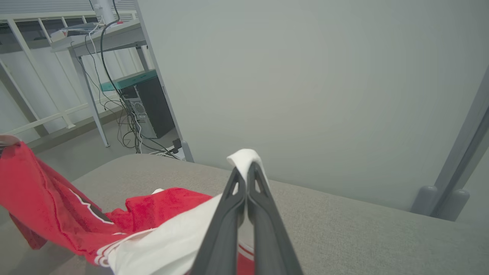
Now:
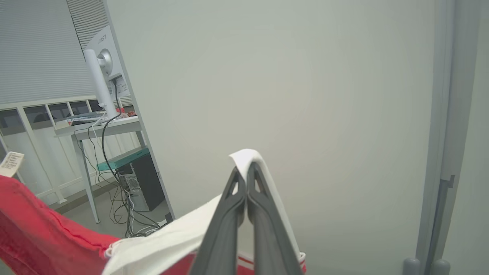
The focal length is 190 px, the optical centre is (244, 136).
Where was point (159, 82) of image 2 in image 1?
out of view
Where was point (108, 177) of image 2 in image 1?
[115, 106]
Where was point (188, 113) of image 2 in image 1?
[197, 9]
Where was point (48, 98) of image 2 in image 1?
[40, 11]
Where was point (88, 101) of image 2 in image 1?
[85, 17]
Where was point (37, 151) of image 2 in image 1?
[38, 73]
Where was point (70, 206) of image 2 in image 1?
[79, 132]
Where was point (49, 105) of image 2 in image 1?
[42, 20]
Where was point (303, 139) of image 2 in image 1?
[336, 42]
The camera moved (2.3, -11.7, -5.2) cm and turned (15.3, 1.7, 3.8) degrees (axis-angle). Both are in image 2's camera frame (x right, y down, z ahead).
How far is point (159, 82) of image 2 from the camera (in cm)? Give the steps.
Match in image 1: out of view, so can't triangulate
Estimated depth ≈ 65.7 cm
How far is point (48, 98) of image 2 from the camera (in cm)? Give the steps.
Match in image 1: (40, 11)
Lens distortion: too large to triangulate
Estimated depth ≈ 130.6 cm
